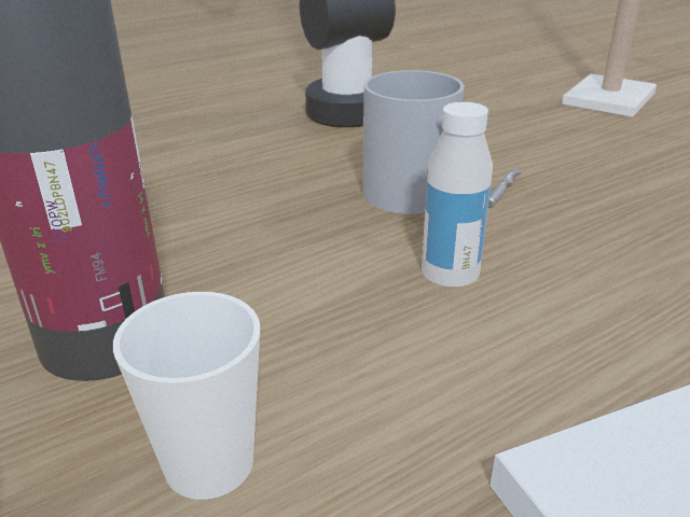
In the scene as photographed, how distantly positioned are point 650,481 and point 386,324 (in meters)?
0.20

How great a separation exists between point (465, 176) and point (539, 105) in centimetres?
45.0

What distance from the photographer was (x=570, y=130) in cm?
77.4

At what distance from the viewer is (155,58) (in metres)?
1.05

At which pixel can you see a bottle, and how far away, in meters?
[457,197], 0.464 meters

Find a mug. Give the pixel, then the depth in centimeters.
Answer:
[403,135], 56.5 centimeters

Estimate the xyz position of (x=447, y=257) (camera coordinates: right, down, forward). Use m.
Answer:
(0.076, 0.000, 0.492)

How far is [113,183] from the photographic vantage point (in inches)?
14.39

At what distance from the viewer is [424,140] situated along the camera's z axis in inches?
22.30

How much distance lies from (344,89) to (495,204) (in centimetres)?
26.6

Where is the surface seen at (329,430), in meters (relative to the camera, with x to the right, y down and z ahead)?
(-0.009, 0.099, 0.381)

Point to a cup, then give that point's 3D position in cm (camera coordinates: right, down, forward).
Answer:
(199,407), at (-6.5, 6.7, 29.6)

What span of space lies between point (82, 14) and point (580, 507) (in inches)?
13.09

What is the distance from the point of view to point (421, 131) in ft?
1.84

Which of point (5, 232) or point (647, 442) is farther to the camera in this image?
point (5, 232)

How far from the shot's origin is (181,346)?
1.147ft

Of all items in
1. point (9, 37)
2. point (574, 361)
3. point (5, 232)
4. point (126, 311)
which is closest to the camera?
point (9, 37)

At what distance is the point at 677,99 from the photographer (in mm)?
863

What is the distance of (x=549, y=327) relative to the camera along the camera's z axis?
18.14 inches

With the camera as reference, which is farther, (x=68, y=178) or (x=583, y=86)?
(x=583, y=86)
